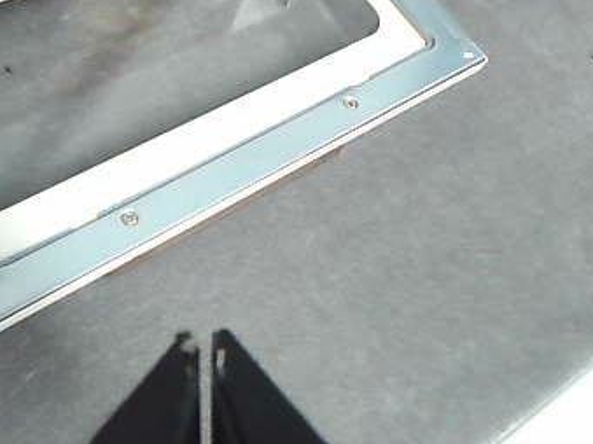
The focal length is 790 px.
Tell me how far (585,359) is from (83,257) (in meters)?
0.247

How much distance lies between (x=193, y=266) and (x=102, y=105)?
0.090 meters

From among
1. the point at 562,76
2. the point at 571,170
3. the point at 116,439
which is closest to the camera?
the point at 116,439

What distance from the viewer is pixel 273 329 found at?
35.3 cm

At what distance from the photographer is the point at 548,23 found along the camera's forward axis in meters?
0.499

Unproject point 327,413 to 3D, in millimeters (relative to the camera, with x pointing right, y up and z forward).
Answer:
(13, -80, 346)

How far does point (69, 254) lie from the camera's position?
29.0 cm

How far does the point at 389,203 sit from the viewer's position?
0.403 meters

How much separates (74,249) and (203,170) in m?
0.064

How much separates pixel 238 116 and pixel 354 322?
0.351 ft

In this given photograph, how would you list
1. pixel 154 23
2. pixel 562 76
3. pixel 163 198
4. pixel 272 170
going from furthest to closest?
pixel 562 76 → pixel 154 23 → pixel 272 170 → pixel 163 198

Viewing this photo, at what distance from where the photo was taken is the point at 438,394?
36.7 centimetres

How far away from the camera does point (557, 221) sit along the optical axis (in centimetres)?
43.4

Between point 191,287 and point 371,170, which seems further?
point 371,170

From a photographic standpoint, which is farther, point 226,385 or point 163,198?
point 163,198

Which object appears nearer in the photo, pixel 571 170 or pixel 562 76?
pixel 571 170

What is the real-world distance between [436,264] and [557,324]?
65 mm

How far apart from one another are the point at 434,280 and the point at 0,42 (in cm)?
23.7

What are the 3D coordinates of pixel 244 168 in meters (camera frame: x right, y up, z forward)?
(-0.022, 0.022, 0.332)

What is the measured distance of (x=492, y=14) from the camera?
0.486 m

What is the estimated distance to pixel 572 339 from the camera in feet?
1.327

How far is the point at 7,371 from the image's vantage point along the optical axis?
0.305m

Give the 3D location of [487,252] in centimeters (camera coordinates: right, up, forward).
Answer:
(9.4, -1.5, 41.0)
